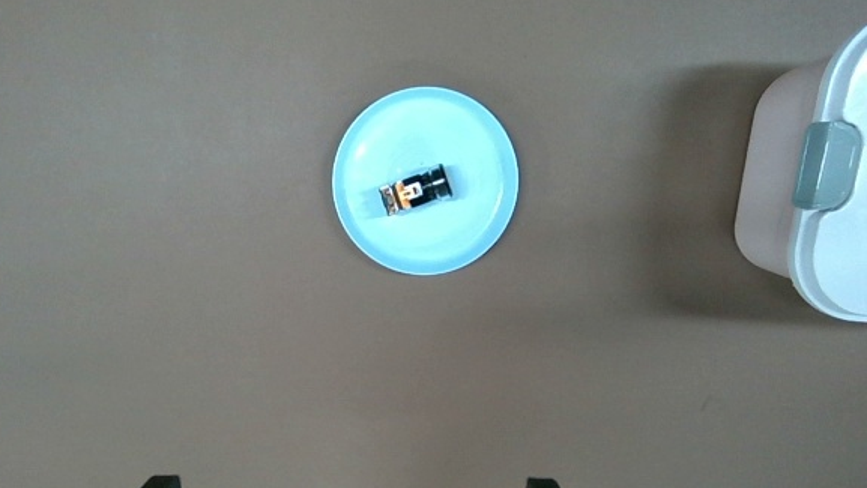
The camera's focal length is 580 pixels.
For the round blue plate, the width is 7.3 inches.
The box sits 17.1 inches from the camera.
The photo places the orange switch at a depth of 22.2 inches.
A string stretched from the box seen at x=822, y=179 to the orange switch seen at x=416, y=194 would measure 12.9 inches.
